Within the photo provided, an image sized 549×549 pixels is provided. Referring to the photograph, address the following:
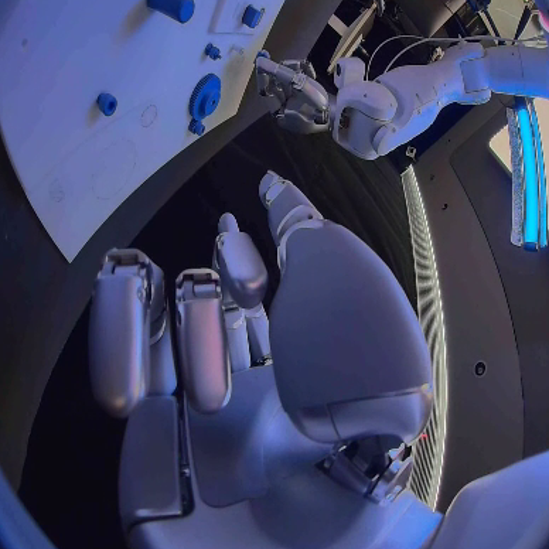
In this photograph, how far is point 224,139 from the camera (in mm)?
424

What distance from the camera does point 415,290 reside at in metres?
1.41

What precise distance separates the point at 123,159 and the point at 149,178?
8.9 cm

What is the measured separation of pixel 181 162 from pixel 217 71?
15.1 centimetres

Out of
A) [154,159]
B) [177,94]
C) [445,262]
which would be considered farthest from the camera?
[445,262]

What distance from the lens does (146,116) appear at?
0.15 meters

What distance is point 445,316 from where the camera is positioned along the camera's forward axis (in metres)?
1.05

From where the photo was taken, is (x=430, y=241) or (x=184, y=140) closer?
(x=184, y=140)

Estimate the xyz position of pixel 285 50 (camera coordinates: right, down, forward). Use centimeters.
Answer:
(2.2, -43.5, 33.3)

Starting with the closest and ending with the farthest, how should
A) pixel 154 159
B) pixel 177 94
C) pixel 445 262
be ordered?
1. pixel 177 94
2. pixel 154 159
3. pixel 445 262

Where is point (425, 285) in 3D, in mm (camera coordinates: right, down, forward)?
(1268, 98, 1306)

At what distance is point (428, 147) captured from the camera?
197.7 centimetres

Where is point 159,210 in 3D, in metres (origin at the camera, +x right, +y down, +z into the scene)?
(-0.231, -0.099, 0.331)

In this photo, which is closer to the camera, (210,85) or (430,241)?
(210,85)

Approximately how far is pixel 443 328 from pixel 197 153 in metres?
1.61

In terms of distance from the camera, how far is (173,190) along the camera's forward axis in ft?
1.12

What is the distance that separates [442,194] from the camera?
1.52 meters

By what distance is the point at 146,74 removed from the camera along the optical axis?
0.358 ft

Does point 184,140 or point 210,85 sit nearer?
point 210,85

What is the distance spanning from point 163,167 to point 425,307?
1.71 metres

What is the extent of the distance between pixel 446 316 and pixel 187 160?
1.65 m

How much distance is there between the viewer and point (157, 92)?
14.1 centimetres

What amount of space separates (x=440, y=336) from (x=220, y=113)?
1.58 meters
